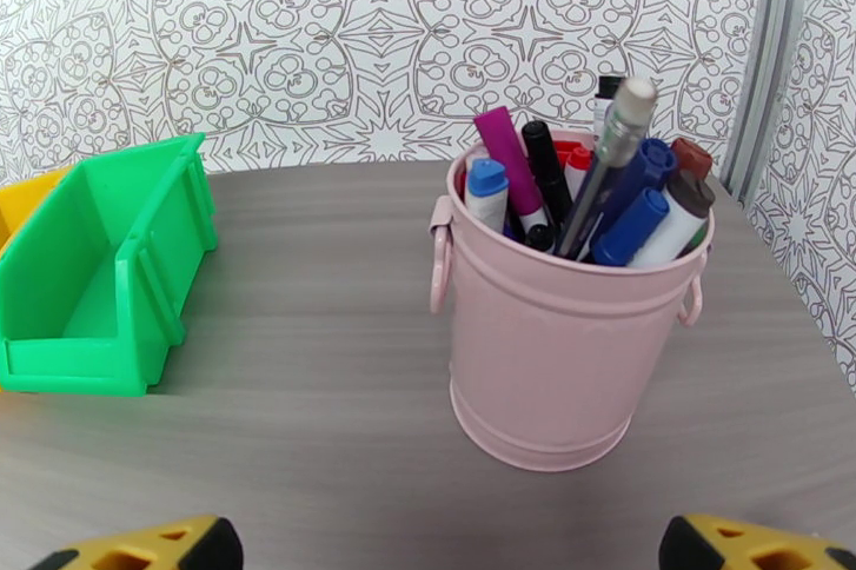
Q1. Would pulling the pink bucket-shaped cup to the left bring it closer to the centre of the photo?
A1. yes

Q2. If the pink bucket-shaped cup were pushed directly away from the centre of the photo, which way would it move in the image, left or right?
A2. right

